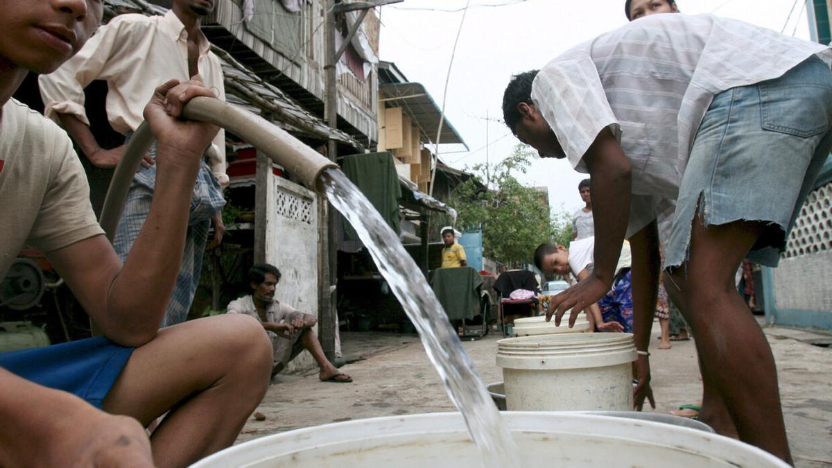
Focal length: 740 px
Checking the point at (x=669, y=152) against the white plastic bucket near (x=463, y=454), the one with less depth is the white plastic bucket near (x=463, y=454).
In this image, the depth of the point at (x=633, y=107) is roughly 77 cm.
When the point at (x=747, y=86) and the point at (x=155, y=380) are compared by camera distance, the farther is the point at (x=747, y=86).
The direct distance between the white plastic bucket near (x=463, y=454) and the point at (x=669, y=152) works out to 42 cm.
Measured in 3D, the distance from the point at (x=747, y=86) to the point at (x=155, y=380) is 58 cm.
